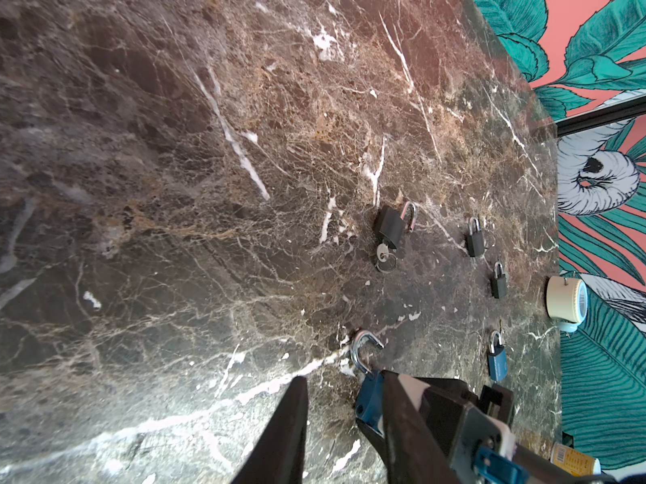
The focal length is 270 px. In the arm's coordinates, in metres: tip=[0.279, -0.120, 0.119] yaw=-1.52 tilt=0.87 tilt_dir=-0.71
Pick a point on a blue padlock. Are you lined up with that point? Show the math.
Blue padlock: at (368, 396)
Going straight down, the gripper lands at: (233, 333)
Offset right in the picture ≈ 0.113 m
Offset up in the picture ≈ -0.063 m
Picture right, in the arm's axes = (cos(yaw), sin(yaw)) = (cos(-1.52), sin(-1.52)) = (0.051, -0.999)
Picture up, in the arm's axes = (-sin(yaw), cos(yaw)) = (0.999, 0.051)
Move = offset right × picture right + offset up × picture up = 0.113 × (0.051, -0.999) + (-0.063) × (0.999, 0.051) = (-0.057, -0.116) m
Target = tip + move = (0.279, -0.120) + (-0.057, -0.116) = (0.222, -0.236) m
Length of the move = √((-0.057)² + (-0.116)²) = 0.129 m
Lined up (within 0.02 m)? 0.129 ≥ 0.02, so no
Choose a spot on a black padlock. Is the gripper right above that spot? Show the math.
Black padlock: at (391, 224)
Going straight down, the gripper lands at: (233, 333)
Offset right in the picture ≈ 0.140 m
Offset up in the picture ≈ 0.078 m
Picture right, in the arm's axes = (cos(yaw), sin(yaw)) = (cos(-1.52), sin(-1.52)) = (0.051, -0.999)
Picture up, in the arm's axes = (-sin(yaw), cos(yaw)) = (0.999, 0.051)
Move = offset right × picture right + offset up × picture up = 0.140 × (0.051, -0.999) + 0.078 × (0.999, 0.051) = (0.085, -0.136) m
Target = tip + move = (0.279, -0.120) + (0.085, -0.136) = (0.364, -0.256) m
Length of the move = √(0.085² + (-0.136)²) = 0.160 m
Lined up (within 0.02 m)? 0.160 ≥ 0.02, so no
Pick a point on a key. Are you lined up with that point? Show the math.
Key: at (382, 253)
Going straight down, the gripper lands at: (233, 333)
Offset right in the picture ≈ 0.134 m
Offset up in the picture ≈ 0.052 m
Picture right, in the arm's axes = (cos(yaw), sin(yaw)) = (cos(-1.52), sin(-1.52)) = (0.051, -0.999)
Picture up, in the arm's axes = (-sin(yaw), cos(yaw)) = (0.999, 0.051)
Move = offset right × picture right + offset up × picture up = 0.134 × (0.051, -0.999) + 0.052 × (0.999, 0.051) = (0.059, -0.131) m
Target = tip + move = (0.279, -0.120) + (0.059, -0.131) = (0.338, -0.251) m
Length of the move = √(0.059² + (-0.131)²) = 0.144 m
Lined up (within 0.02 m)? 0.144 ≥ 0.02, so no
